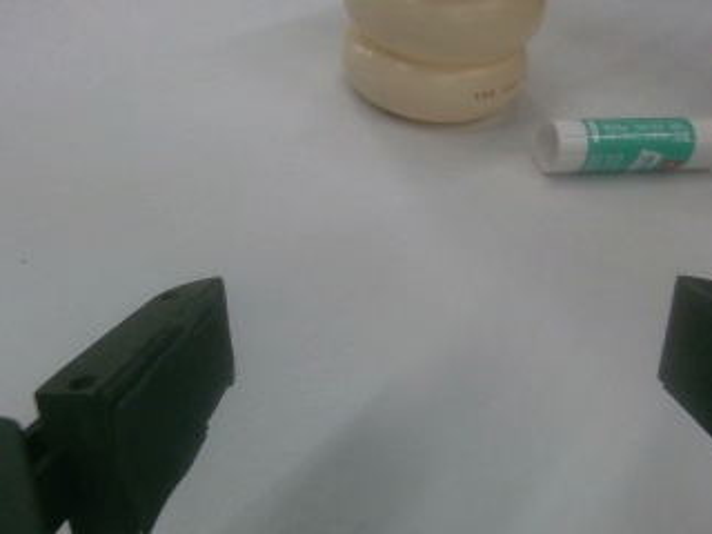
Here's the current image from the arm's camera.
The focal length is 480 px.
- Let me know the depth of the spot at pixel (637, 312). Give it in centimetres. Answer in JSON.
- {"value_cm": 17}
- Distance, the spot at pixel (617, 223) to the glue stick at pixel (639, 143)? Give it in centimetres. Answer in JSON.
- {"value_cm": 4}
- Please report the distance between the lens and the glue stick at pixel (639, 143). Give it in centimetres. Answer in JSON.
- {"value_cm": 21}
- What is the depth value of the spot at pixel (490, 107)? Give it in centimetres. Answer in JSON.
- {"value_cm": 24}
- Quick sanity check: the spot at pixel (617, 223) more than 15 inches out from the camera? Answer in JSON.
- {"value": false}
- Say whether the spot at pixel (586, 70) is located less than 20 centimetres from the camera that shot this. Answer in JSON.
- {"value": false}
